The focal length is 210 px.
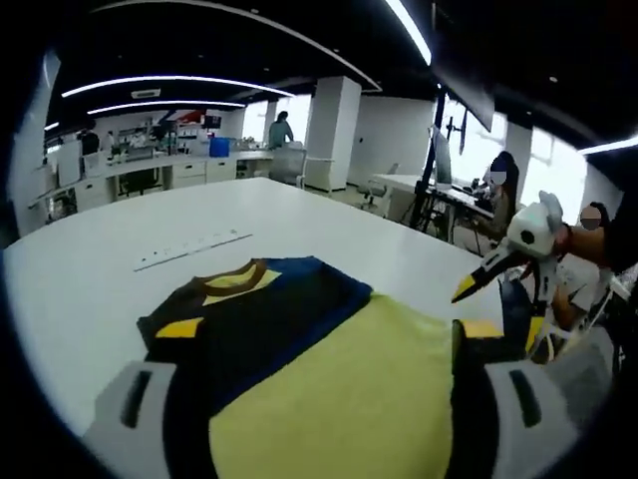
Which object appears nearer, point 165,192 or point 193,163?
point 165,192

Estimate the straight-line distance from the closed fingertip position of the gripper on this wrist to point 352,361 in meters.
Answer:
0.14

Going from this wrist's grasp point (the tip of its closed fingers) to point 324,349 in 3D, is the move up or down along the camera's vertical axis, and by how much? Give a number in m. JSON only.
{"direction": "down", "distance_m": 0.088}

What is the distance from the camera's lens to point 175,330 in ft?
0.25

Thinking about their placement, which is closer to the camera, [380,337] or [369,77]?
[380,337]

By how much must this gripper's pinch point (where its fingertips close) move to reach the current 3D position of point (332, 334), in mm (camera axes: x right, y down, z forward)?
(8, 80, 129)

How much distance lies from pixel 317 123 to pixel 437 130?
13.638ft

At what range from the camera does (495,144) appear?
319.4cm

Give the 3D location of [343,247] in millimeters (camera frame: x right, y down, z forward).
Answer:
(36, 30, 489)

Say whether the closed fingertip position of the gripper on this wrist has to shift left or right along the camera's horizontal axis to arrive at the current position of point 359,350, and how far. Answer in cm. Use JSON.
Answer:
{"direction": "right", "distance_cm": 4.2}

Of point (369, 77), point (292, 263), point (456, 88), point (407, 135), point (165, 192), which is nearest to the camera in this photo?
point (292, 263)

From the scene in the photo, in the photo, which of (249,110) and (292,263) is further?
(249,110)

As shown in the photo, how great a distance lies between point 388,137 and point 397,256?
15.821 feet

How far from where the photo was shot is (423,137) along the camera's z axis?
4058 millimetres

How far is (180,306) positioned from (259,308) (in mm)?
119

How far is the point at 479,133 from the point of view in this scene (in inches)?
130.70

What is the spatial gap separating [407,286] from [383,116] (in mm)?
5172

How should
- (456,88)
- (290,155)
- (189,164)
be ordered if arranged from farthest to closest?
(290,155) → (189,164) → (456,88)

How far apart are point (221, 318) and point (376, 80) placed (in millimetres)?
5240

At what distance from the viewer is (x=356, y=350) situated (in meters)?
0.23

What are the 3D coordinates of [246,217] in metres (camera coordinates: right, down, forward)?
(-0.235, -0.052, 0.574)

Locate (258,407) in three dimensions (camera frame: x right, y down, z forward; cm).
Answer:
(-6.7, 16.7, 14.4)

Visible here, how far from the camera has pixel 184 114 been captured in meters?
4.32

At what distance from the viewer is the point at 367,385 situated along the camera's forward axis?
0.611 ft

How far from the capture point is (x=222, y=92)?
476.8 centimetres

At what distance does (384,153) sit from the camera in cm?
462.5

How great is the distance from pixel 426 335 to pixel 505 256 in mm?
170
